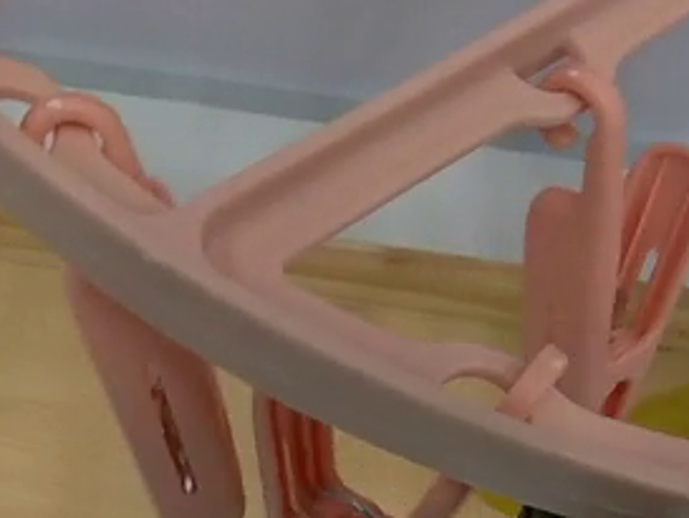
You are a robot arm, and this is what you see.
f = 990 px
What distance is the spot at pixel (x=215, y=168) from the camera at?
approximately 62 cm

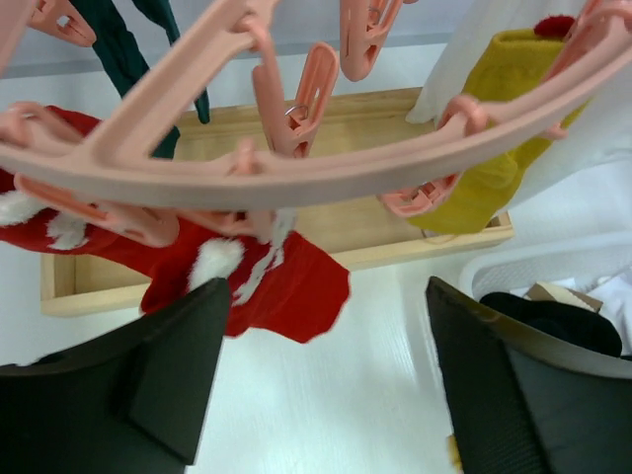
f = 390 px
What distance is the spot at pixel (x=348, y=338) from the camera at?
approximately 49 cm

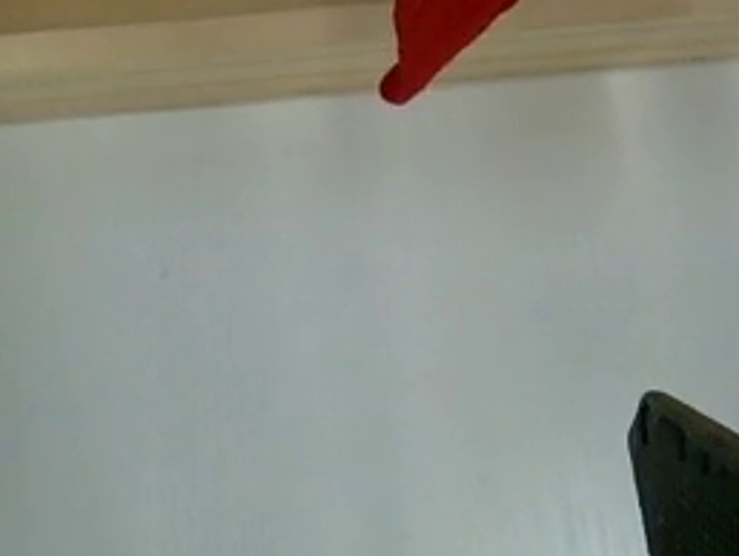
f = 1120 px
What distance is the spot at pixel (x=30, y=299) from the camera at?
approximately 44 cm

